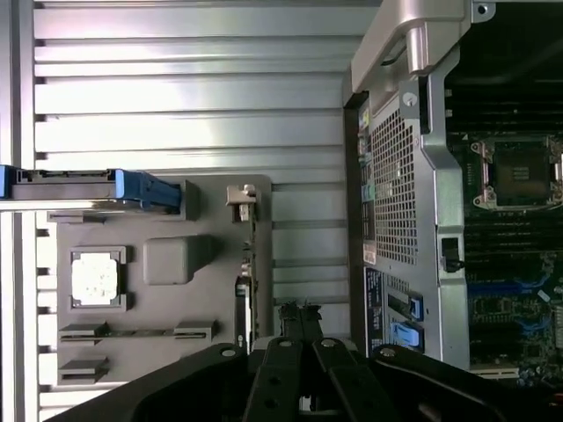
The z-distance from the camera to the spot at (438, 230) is 196 mm.
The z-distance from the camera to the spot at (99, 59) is 361 mm.
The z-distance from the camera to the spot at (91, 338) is 321 mm.
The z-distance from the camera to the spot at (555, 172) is 348 mm.
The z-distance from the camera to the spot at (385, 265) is 285 mm.
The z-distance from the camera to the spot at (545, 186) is 351 mm.
